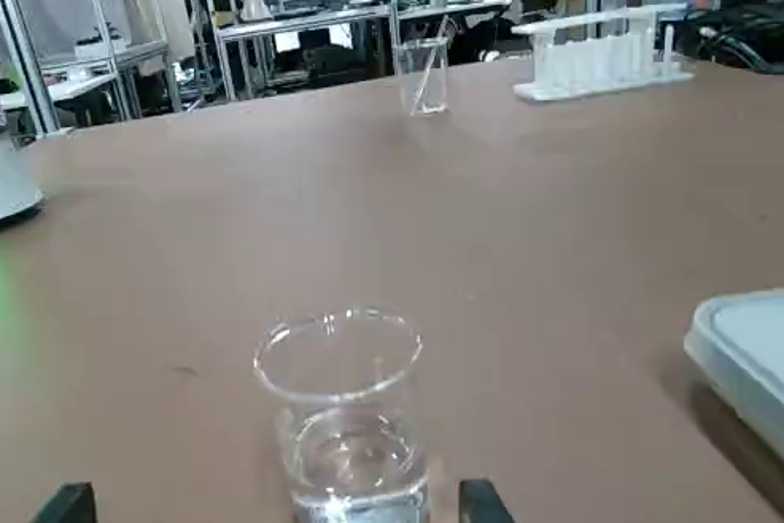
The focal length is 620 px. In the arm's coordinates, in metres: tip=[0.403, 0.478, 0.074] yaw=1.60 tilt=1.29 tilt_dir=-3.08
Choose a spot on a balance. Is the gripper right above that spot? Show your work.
Balance: pixel (768, 363)
Spot straight below the gripper: below the picture
Gap right in the picture ≈ 0.172 m
Gap up in the picture ≈ 0.071 m
Picture right, in the arm's axes = (cos(yaw), sin(yaw)) = (cos(1.60), sin(1.60)) = (-0.029, 1.000)
Picture up, in the arm's axes = (-sin(yaw), cos(yaw)) = (-1.000, -0.029)
Move = gap right * picture right + gap up * picture up = 0.172 * (-0.029, 1.000) + 0.071 * (-1.000, -0.029) = (-0.076, 0.170) m
New position = tip + move = (0.403, 0.478) + (-0.076, 0.170) = (0.327, 0.648) m
Distance to move = sqrt((-0.076)^2 + 0.170^2) = 0.186 m
Lined up (within 0.02 m)? 0.186 >= 0.02, so no
